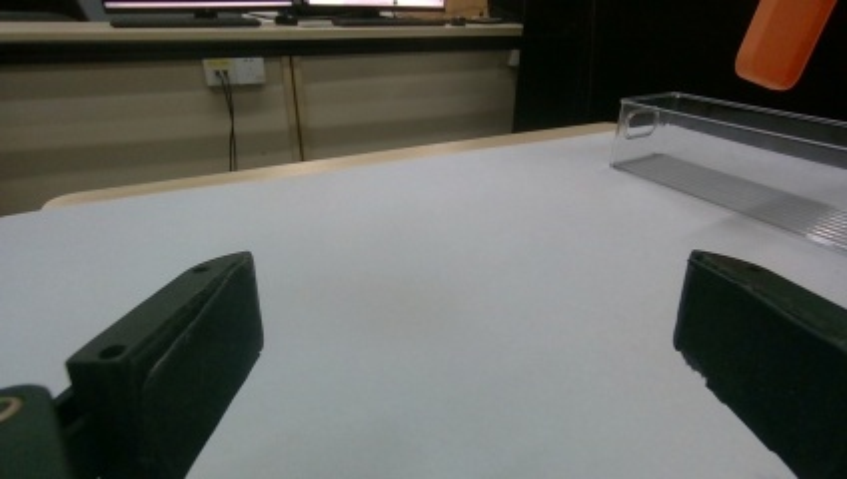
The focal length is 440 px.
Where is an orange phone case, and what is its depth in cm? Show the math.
Location: (760, 62)
Edge pixels: (751, 21), (811, 49)
Apparent size = √((811 - 751)² + (49 - 21)²) = 66 px
Physical size ≈ 5.0 cm
Distance from the camera = focal length · physical size / apparent size = 440 · 5.0 / 66 = 33.3 cm
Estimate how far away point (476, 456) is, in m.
0.180
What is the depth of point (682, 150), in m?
0.474
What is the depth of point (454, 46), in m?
1.486
